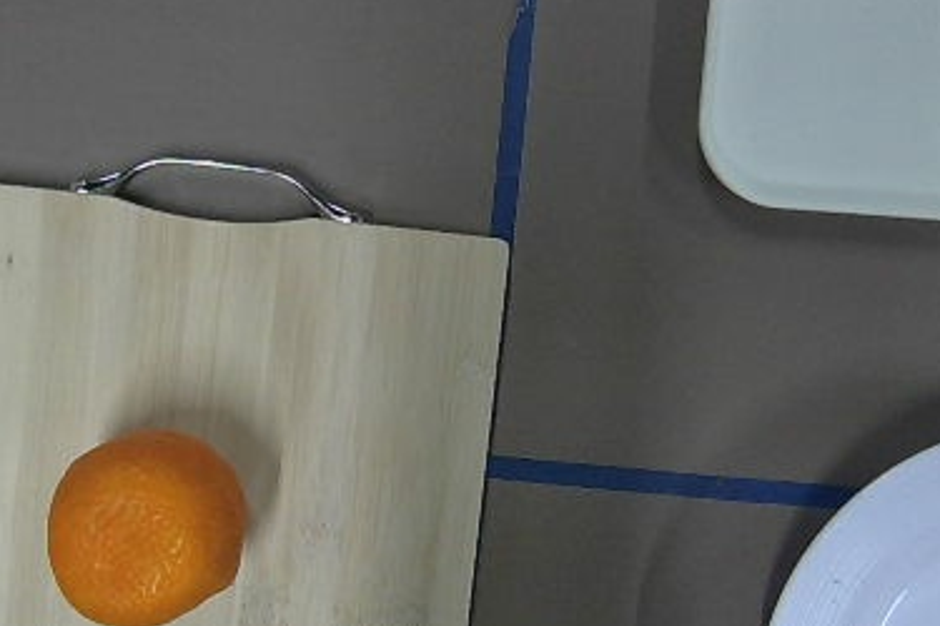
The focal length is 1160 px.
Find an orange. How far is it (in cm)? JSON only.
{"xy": [146, 507], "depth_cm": 40.7}
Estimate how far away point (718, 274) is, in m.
0.480
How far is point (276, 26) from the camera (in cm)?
47.2
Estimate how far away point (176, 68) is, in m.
0.473
